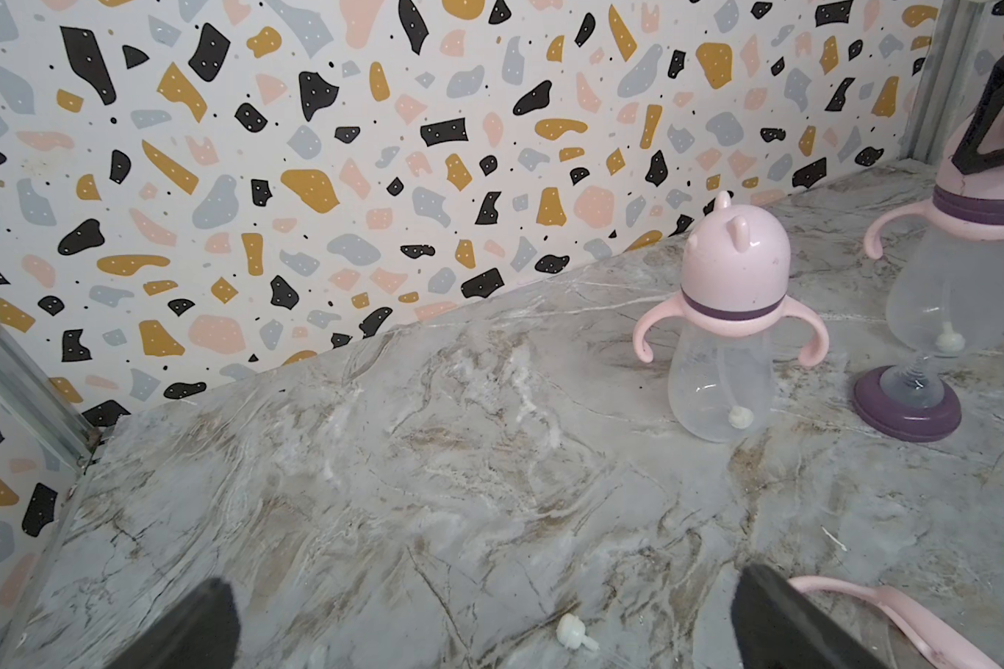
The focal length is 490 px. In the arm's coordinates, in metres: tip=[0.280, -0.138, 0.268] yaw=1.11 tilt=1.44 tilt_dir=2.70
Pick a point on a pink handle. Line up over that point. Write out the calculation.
Pink handle: at (815, 351)
Where the gripper would land: below the image
Gap right in the image ≈ 0.227 m
Gap up in the image ≈ 0.238 m
Image right, in the arm's axes = (cos(yaw), sin(yaw)) = (cos(1.11), sin(1.11)) = (0.445, 0.896)
Image up, in the arm's axes = (-sin(yaw), cos(yaw)) = (-0.896, 0.445)
Move = gap right * image right + gap up * image up = 0.227 * (0.445, 0.896) + 0.238 * (-0.896, 0.445) = (-0.112, 0.309) m
Goal = tip + move = (0.280, -0.138) + (-0.112, 0.309) = (0.168, 0.171) m
Distance to move = sqrt((-0.112)^2 + 0.309^2) = 0.329 m
Lined up already (within 0.02 m)? 0.329 >= 0.02, so no
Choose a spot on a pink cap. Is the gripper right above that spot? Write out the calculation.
Pink cap: at (731, 298)
Where the gripper would land: below the image
Gap right in the image ≈ 0.154 m
Gap up in the image ≈ 0.226 m
Image right, in the arm's axes = (cos(yaw), sin(yaw)) = (cos(1.11), sin(1.11)) = (0.445, 0.896)
Image up, in the arm's axes = (-sin(yaw), cos(yaw)) = (-0.896, 0.445)
Move = gap right * image right + gap up * image up = 0.154 * (0.445, 0.896) + 0.226 * (-0.896, 0.445) = (-0.134, 0.239) m
Goal = tip + move = (0.280, -0.138) + (-0.134, 0.239) = (0.146, 0.101) m
Distance to move = sqrt((-0.134)^2 + 0.239^2) = 0.274 m
Lined up (within 0.02 m)? 0.274 >= 0.02, so no
